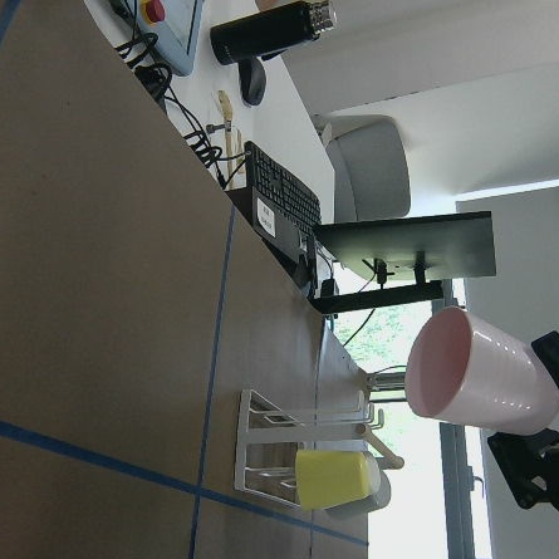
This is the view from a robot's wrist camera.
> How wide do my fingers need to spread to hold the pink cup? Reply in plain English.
Something like 3.0 inches.
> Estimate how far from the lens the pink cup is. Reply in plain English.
Approximately 16.3 inches.
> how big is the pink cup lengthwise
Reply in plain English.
Maybe 4.5 inches.
